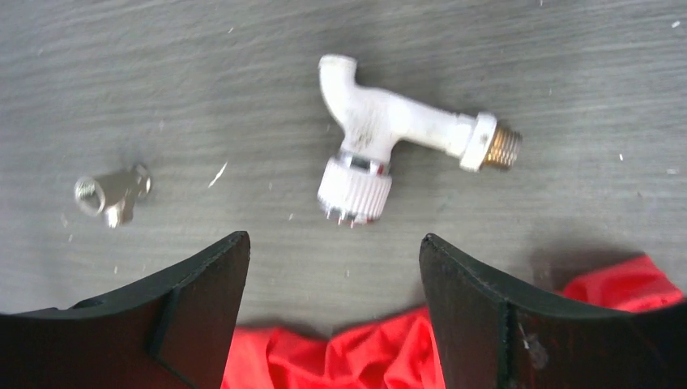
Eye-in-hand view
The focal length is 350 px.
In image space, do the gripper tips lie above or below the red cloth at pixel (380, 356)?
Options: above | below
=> above
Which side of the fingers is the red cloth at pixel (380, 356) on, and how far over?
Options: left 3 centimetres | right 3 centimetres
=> right 3 centimetres
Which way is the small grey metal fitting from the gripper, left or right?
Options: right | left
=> left
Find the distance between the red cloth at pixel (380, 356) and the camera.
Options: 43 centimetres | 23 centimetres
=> 23 centimetres
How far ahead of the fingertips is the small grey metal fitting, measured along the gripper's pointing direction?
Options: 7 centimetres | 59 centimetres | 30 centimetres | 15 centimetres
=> 7 centimetres
